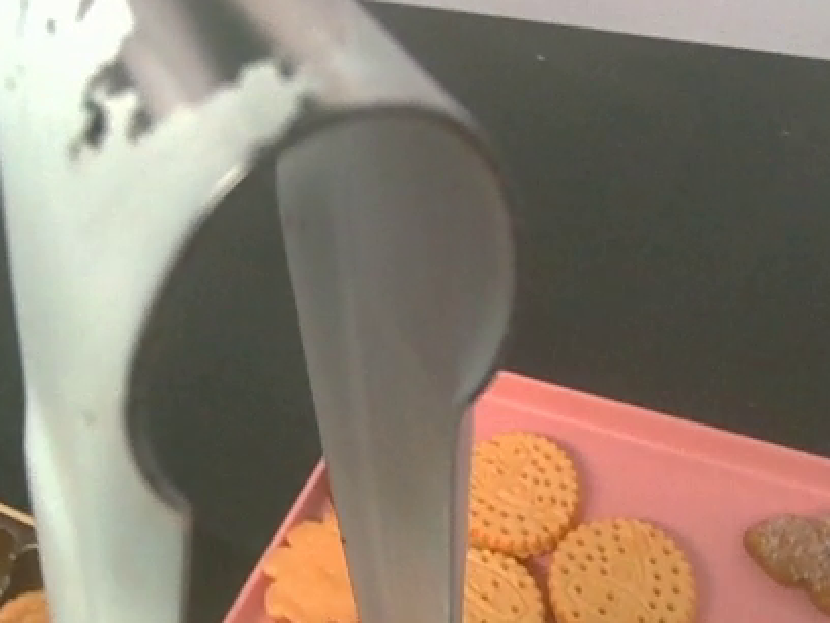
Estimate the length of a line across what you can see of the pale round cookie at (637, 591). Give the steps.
Real span ≈ 4.6 cm
Edge pixels: (550, 591), (694, 591)
Span in pixels = 694 − 550 = 144 px
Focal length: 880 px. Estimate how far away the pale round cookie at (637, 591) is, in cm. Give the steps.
Distance from the camera = focal length × real span ÷ span in pixels = 880 × 4.6 ÷ 144 = 28.1 cm
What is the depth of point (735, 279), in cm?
40.2
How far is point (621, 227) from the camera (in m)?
0.438
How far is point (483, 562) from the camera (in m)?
0.297
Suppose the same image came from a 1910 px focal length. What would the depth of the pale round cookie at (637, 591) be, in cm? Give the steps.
Distance from the camera = focal length × real span ÷ span in pixels = 1910 × 4.6 ÷ 144 = 61.0 cm
